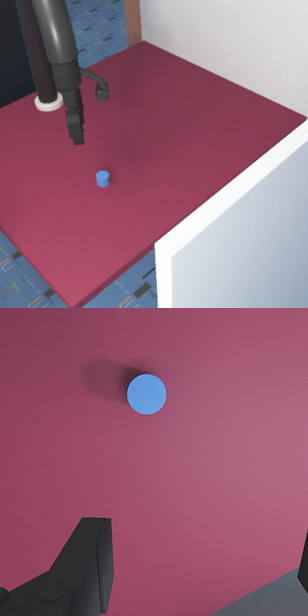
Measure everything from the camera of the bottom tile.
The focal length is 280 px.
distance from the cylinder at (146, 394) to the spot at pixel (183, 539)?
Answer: 17 cm
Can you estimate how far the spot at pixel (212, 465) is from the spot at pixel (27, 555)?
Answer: 24 cm
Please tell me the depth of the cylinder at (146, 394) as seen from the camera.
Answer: 24 cm
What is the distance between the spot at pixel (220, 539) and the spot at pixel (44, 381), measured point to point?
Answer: 25 cm
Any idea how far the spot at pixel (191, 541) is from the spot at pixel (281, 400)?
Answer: 18 cm
